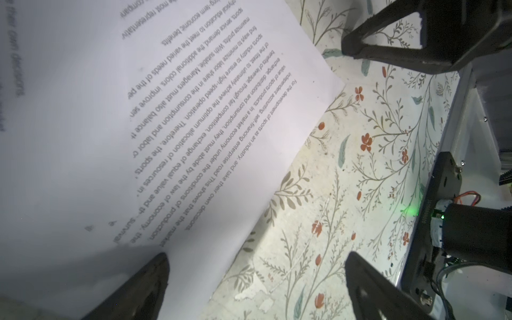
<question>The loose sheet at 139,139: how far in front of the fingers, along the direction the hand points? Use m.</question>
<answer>0.026 metres</answer>
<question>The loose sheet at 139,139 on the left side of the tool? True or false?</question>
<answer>true</answer>
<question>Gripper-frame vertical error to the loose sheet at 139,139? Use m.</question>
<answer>0.055 metres up</answer>
